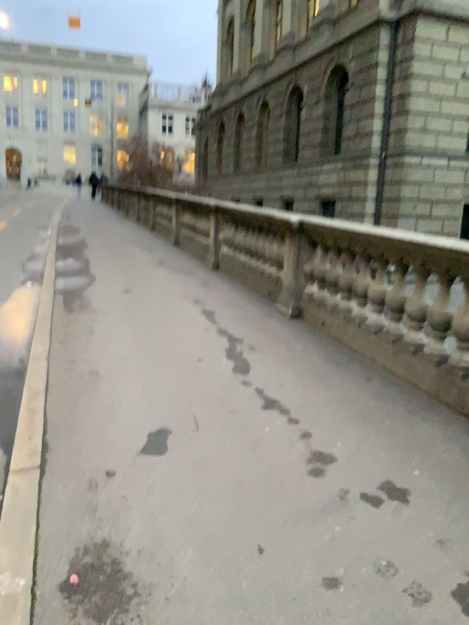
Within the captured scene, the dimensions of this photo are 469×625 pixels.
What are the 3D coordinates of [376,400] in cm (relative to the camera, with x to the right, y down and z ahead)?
(98, 65, 357)

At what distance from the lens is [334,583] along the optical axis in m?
1.93

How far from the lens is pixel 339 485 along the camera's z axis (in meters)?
2.60

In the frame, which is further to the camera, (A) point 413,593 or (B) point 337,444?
(B) point 337,444

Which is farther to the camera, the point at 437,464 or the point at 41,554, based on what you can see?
the point at 437,464

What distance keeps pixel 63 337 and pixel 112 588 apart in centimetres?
293

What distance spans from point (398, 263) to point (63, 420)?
107 inches

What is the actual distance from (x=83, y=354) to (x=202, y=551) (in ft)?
7.87

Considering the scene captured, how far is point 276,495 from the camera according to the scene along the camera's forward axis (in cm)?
252

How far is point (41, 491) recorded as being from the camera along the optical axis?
256cm

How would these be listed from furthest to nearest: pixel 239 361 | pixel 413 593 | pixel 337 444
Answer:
pixel 239 361, pixel 337 444, pixel 413 593

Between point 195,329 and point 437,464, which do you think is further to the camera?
point 195,329

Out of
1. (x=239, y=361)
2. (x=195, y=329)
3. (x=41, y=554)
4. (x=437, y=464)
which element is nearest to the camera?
(x=41, y=554)

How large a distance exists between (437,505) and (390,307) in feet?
6.44

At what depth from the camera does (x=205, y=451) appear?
293 cm

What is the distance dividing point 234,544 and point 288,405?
4.54 ft

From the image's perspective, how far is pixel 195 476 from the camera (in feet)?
8.80

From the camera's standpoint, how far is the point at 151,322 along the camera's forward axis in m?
4.88

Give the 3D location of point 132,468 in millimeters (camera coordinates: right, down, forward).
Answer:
(-531, 853, 2725)

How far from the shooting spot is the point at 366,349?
432cm

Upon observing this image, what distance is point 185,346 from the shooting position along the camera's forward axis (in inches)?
173

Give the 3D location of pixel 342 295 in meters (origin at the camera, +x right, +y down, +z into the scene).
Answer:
(1.00, -0.09, 4.80)

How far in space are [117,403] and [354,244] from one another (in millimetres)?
2580
